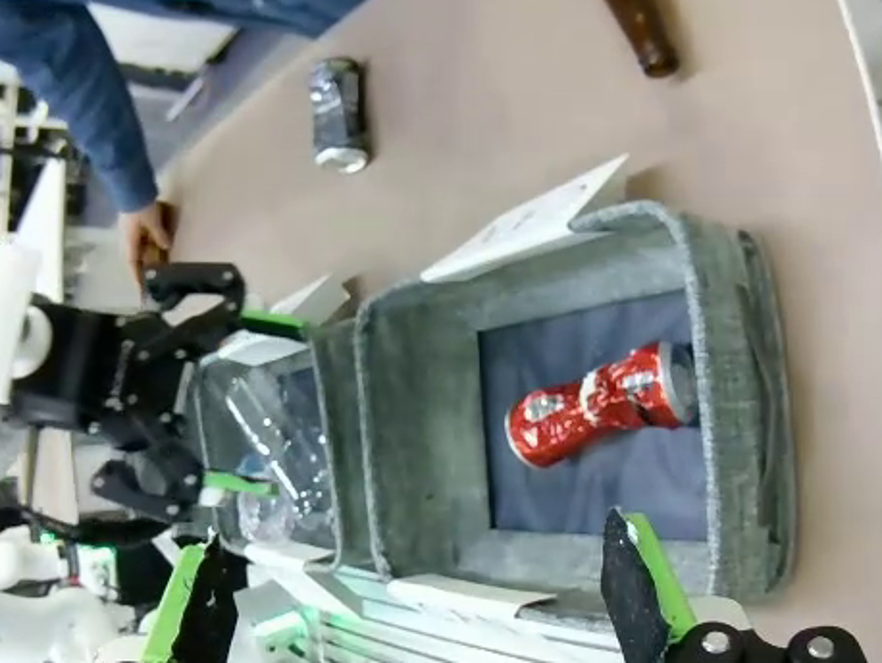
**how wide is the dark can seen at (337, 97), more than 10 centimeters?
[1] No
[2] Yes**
[1] No

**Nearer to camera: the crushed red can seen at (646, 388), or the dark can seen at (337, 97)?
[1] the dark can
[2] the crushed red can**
[2] the crushed red can

